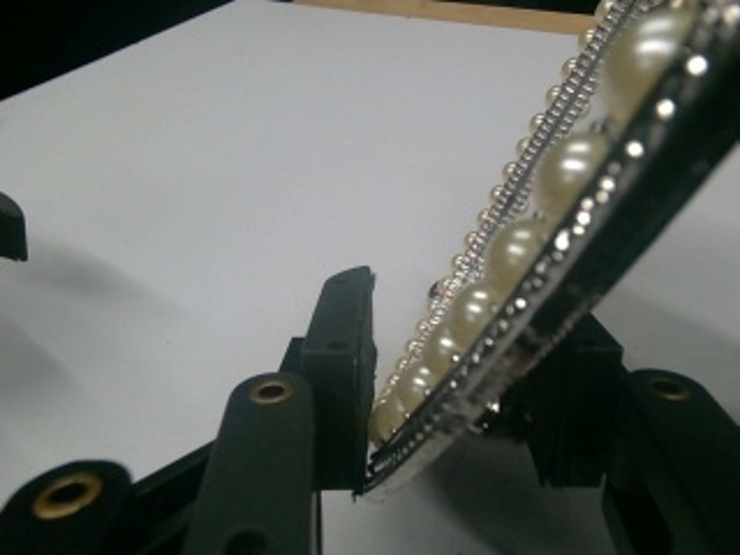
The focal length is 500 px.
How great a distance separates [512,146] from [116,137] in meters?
0.235

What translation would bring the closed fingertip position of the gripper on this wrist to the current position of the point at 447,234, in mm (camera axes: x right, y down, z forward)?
(17, -24, 95)

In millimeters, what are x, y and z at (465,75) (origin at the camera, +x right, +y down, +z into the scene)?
(61, -129, 316)

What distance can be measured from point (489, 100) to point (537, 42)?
91mm

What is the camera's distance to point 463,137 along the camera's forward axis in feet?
0.853

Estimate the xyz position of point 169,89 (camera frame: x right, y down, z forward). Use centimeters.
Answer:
(-13.9, -13.2, 35.8)

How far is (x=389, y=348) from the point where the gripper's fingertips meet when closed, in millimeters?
60

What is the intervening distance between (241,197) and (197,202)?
22 mm

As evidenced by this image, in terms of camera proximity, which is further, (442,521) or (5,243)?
(5,243)

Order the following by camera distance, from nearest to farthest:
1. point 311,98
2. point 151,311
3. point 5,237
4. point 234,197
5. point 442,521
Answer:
point 442,521
point 5,237
point 151,311
point 234,197
point 311,98

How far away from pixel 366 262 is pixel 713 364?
0.123 m

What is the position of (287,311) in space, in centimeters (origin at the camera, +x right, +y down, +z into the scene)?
(-3.0, 1.2, 18.8)

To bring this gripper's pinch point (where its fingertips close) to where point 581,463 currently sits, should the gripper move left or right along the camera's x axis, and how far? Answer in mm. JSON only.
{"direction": "right", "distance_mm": 18}

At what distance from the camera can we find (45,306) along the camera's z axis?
0.211m

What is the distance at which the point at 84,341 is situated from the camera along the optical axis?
193 millimetres

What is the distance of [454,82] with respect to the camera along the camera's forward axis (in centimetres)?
31.0

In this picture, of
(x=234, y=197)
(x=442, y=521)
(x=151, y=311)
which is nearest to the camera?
(x=442, y=521)

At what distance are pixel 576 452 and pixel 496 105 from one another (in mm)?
243

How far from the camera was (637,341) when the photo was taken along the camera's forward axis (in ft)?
0.514

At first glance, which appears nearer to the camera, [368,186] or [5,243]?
[5,243]

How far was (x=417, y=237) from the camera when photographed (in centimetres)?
20.8

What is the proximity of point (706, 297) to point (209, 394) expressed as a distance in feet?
0.558

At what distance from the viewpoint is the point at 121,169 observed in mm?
284

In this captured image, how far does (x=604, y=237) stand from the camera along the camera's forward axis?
0.139ft

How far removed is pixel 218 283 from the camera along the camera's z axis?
205 mm

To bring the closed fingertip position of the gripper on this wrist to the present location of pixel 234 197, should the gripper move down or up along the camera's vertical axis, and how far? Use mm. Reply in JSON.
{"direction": "up", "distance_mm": 45}
